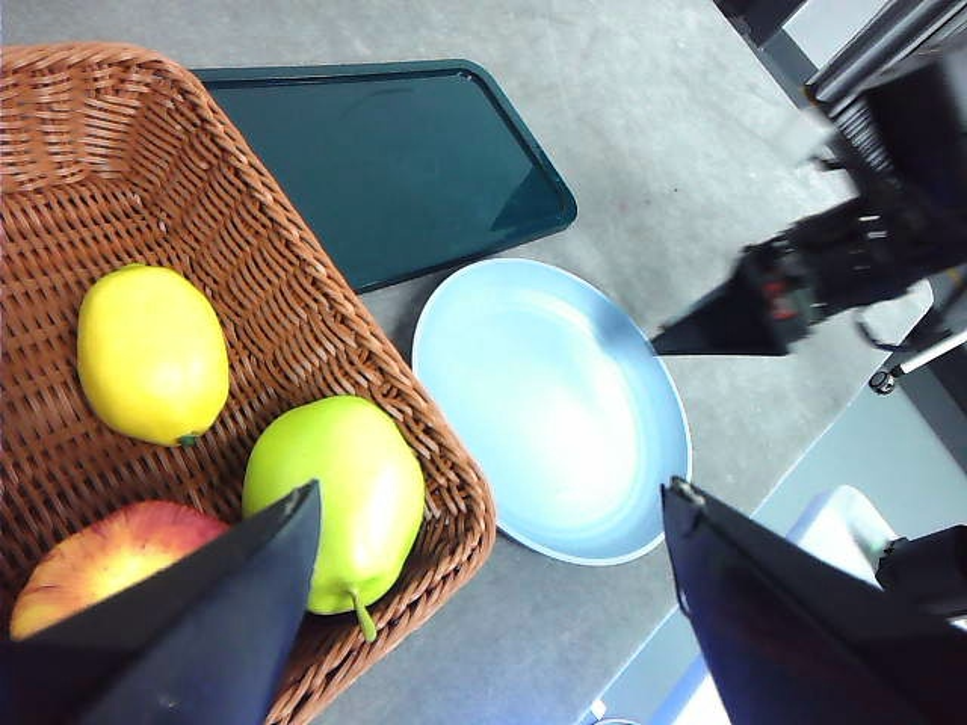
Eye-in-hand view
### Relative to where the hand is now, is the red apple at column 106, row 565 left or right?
I'd say left.

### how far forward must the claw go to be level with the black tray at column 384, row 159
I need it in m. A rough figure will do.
Roughly 0.37 meters.

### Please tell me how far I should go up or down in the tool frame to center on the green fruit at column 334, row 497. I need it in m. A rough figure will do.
Go 0.06 meters down.

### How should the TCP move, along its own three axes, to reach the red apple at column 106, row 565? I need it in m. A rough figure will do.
Using the gripper's own axes, the move from the fingertips to the red apple at column 106, row 565 is 0.12 meters left, 0.06 meters down and 0.06 meters forward.

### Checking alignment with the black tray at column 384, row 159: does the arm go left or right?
The answer is left.

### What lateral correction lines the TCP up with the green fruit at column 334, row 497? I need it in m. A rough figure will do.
Should be 0.06 meters left.

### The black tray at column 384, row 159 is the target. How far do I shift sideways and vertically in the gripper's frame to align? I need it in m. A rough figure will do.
Move the gripper 0.07 meters left and 0.04 meters up.

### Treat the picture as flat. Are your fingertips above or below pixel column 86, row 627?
The fingertips appear above pixel column 86, row 627 in the picture.

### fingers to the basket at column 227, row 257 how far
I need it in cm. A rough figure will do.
Roughly 25 centimeters.

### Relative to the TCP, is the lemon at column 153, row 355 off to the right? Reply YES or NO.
NO

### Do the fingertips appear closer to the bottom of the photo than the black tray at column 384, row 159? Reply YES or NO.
YES.

